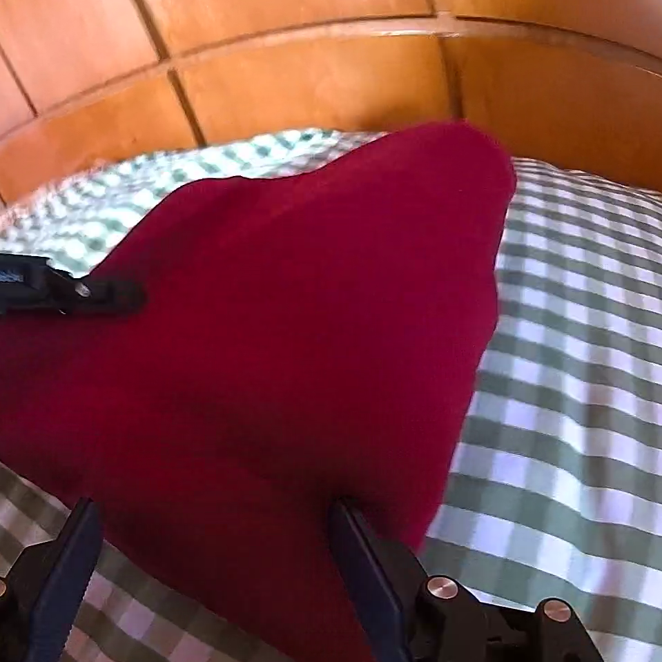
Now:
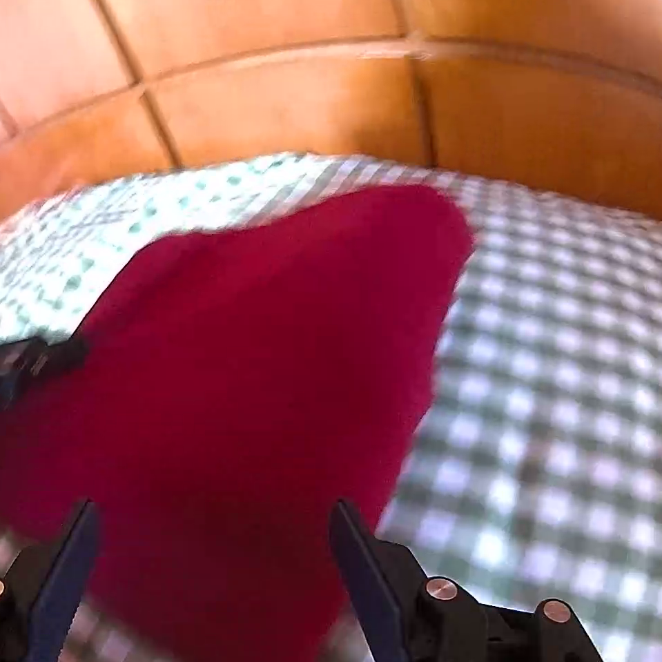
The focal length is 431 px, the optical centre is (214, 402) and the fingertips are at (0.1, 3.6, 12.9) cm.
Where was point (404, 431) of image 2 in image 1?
[465, 364]
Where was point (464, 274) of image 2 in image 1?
[507, 221]
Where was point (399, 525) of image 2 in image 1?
[471, 463]
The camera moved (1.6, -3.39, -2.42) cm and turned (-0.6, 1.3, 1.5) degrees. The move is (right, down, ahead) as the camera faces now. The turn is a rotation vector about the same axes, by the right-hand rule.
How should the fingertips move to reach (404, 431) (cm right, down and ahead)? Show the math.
Same point in image 1: (465, 364)
Lens distortion: too large to triangulate
Depth by eye ≈ 17.8 cm
Right of the camera ≈ 8.5 cm
Down from the camera ≈ 1.3 cm
From the fingertips = (right, down, depth) − fingertips = (8.5, 1.3, 17.8) − (0.1, 3.6, 12.9) = (8.4, -2.3, 4.9) cm
Is that point where the fingertips would close? no
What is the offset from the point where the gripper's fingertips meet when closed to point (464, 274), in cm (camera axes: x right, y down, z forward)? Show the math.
Same point in image 1: (507, 221)
Lens distortion: too large to triangulate
Depth by eye ≈ 23.9 cm
Right of the camera ≈ 16.4 cm
Down from the camera ≈ -8.4 cm
From the fingertips = (right, down, depth) − fingertips = (16.4, -8.4, 23.9) − (0.1, 3.6, 12.9) = (16.3, -12.0, 11.0) cm
Is that point where the fingertips would close? no
